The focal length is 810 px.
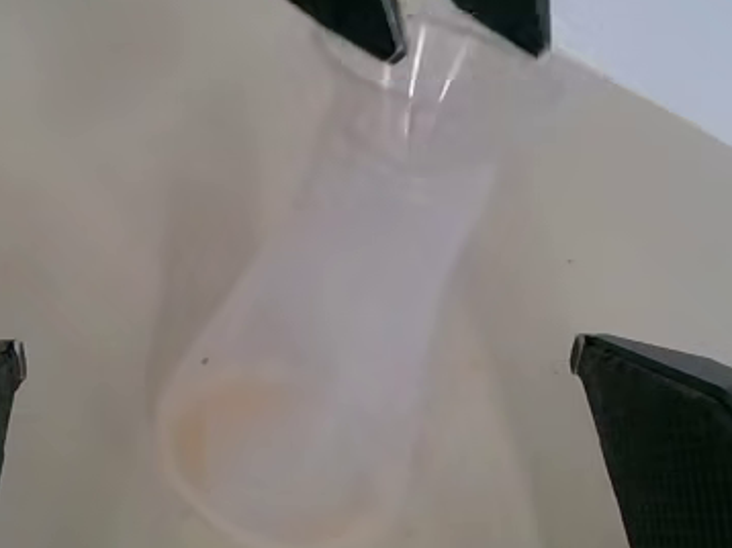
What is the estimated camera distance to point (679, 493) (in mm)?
81

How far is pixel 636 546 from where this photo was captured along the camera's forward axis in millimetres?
90

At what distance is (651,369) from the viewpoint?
90 mm

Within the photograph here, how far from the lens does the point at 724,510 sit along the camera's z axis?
74mm

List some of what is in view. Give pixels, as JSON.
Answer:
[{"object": "bottle", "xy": [317, 350]}, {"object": "funnel", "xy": [430, 74]}]

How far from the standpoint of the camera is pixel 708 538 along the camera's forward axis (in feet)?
0.25

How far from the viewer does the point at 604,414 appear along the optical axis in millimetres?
100
